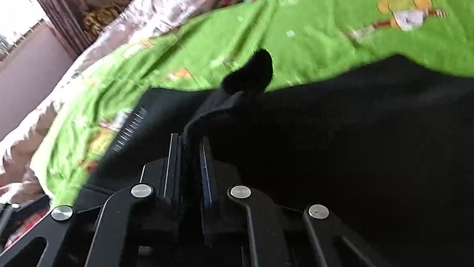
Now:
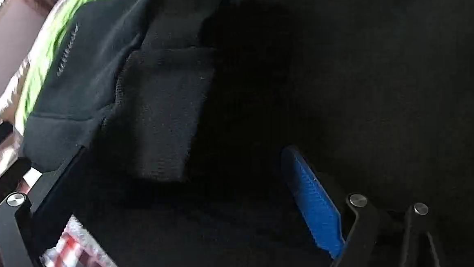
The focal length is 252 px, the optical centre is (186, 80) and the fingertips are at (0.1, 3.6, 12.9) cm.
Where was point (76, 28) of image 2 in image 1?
[141, 112]
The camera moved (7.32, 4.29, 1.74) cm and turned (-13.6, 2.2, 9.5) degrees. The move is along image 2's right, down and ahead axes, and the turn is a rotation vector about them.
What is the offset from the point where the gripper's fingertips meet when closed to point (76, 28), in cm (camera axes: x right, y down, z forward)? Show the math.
In image 1: (141, 112)
Lens distortion: too large to triangulate
Depth ≈ 27.1 cm
Right of the camera ≈ -12.9 cm
Down from the camera ≈ -6.1 cm
Offset = (right, down, depth) - fingertips = (-12.9, -6.1, 27.1) - (0.1, 3.6, 12.9) = (-13.0, -9.7, 14.2) cm
If I closed now, would that point be between the fingertips? no
